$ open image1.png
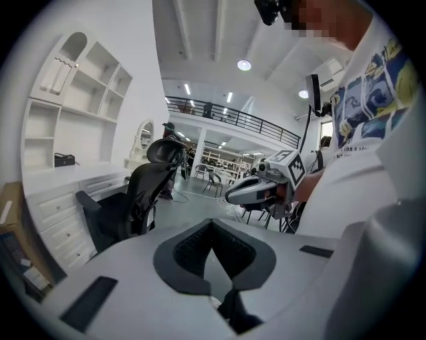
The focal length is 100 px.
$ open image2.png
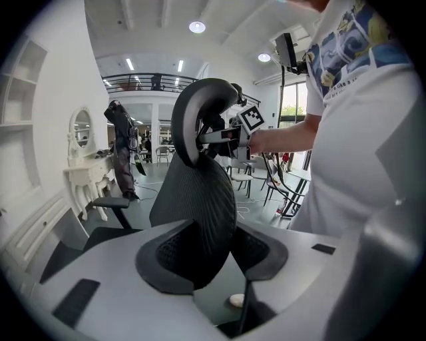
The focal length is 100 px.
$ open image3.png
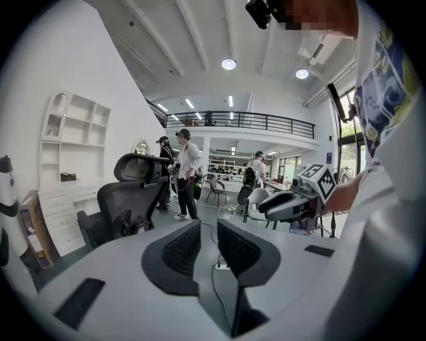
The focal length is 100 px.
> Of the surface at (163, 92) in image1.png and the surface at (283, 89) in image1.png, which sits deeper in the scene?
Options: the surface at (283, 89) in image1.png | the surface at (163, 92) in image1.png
the surface at (283, 89) in image1.png
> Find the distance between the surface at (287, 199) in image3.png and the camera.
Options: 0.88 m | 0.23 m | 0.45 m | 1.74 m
0.23 m
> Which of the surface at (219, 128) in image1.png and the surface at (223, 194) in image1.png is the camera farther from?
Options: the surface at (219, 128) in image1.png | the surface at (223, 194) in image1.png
the surface at (219, 128) in image1.png
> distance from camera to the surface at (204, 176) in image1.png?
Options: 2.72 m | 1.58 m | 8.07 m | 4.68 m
4.68 m
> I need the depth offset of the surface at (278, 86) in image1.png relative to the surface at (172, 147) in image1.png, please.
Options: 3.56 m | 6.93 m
3.56 m
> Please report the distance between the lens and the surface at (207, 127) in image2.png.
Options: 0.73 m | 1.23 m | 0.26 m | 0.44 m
0.26 m
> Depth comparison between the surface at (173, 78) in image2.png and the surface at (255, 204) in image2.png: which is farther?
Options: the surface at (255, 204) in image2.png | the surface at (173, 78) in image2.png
the surface at (173, 78) in image2.png
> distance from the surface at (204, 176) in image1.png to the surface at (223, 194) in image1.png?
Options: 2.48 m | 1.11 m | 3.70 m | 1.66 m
1.66 m
